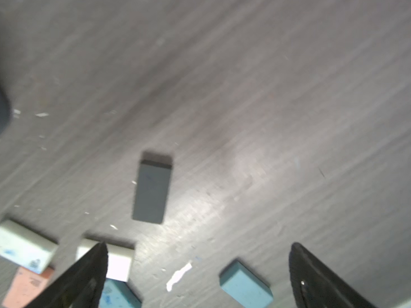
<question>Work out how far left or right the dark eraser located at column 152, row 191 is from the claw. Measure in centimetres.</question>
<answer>left 4.0</answer>
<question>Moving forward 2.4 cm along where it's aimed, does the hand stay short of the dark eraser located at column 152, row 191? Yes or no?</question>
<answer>Yes.</answer>
